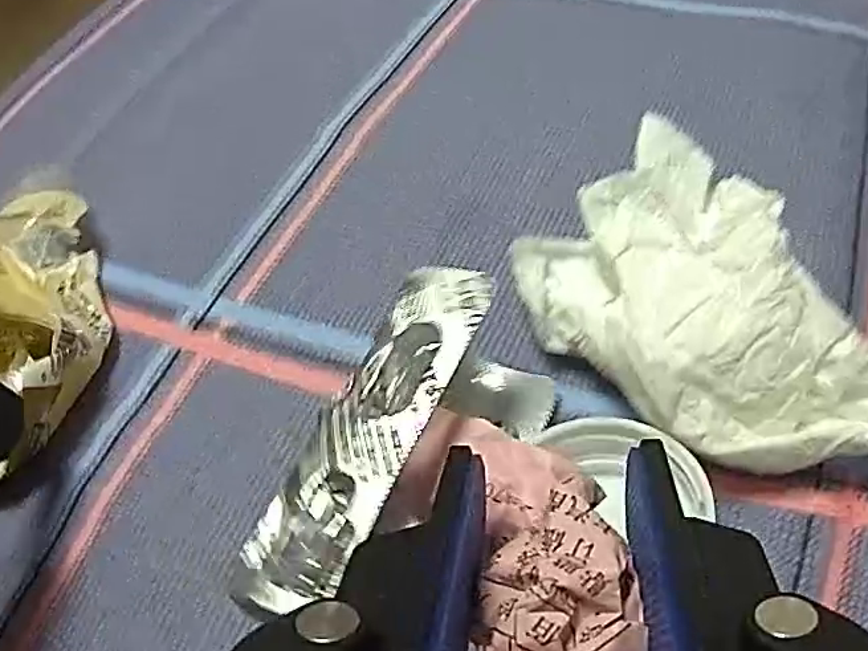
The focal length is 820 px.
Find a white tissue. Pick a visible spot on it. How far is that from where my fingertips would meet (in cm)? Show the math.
Where the fingertips would meet: at (559, 486), depth: about 12.9 cm
White tissue: at (683, 296), depth: about 15.2 cm
Ahead = object depth - fingertip depth = 15.2 - 12.9 = 2.3 cm
Right of the fingertips: about 2.3 cm
Down from the fingertips: about -3.0 cm
Distance = sqrt(ahead^2 + right^2 + down^2) = sqrt(2.3^2 + 2.3^2 + (-3.0)^2) = 4.4 cm
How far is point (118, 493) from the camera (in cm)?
15.7
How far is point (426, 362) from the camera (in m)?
0.143
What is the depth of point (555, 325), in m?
0.169
